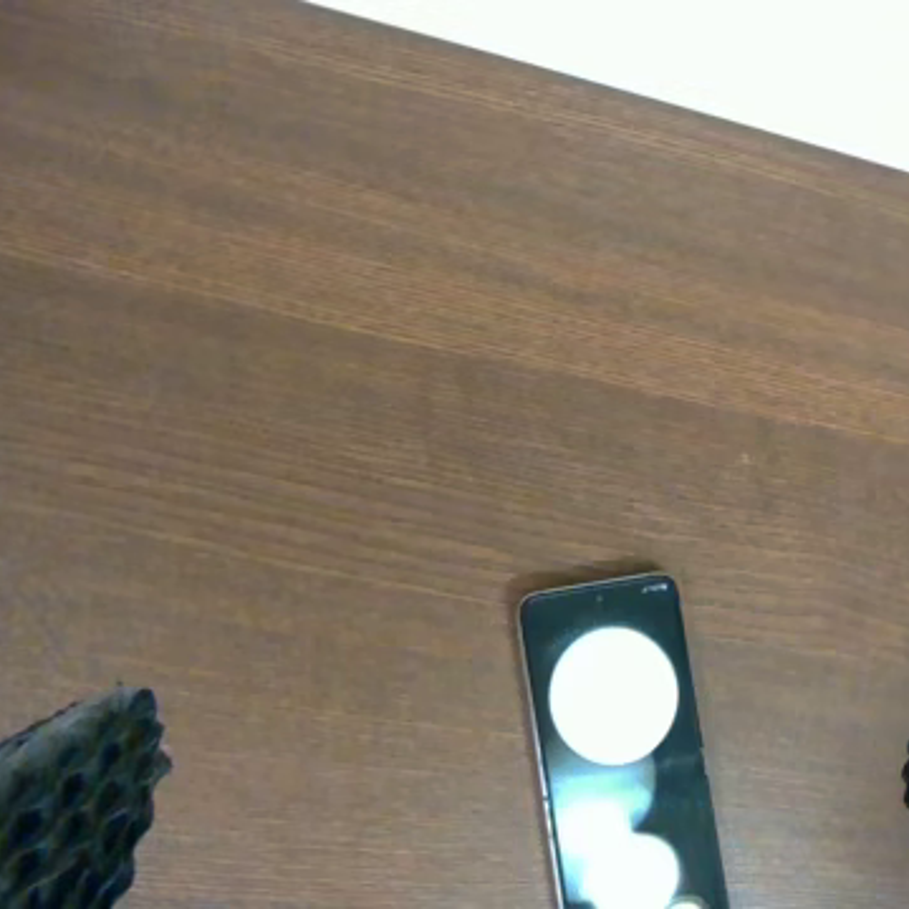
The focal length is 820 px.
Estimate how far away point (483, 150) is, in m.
0.382
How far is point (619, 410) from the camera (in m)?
0.377
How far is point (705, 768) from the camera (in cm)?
35.7
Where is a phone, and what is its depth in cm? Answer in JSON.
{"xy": [635, 847], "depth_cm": 34.2}
